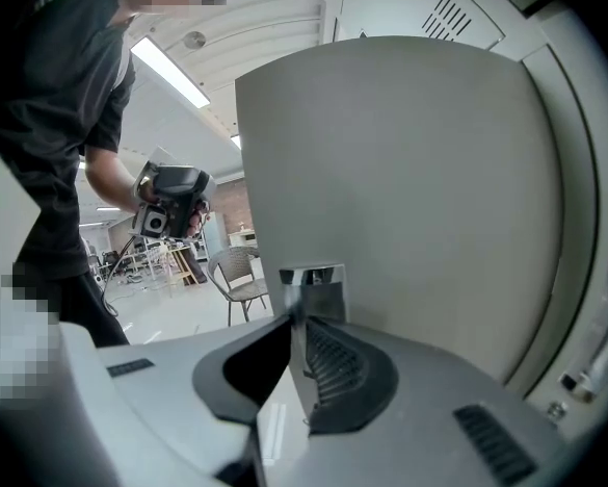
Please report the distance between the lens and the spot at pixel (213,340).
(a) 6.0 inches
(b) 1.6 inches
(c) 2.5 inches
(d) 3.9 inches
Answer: (c)
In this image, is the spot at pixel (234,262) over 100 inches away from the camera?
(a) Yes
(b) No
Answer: (b)
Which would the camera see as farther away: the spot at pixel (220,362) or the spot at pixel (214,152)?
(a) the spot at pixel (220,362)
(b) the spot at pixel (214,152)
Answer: (b)
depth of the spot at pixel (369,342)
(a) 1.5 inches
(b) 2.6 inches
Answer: (b)
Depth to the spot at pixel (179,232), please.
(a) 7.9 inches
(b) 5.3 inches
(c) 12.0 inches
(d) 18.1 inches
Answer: (a)
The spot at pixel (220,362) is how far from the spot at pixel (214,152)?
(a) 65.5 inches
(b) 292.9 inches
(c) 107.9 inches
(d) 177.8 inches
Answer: (d)
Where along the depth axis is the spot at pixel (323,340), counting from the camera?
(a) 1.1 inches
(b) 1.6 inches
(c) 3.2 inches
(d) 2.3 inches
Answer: (c)
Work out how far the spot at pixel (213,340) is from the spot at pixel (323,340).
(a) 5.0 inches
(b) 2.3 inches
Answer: (b)
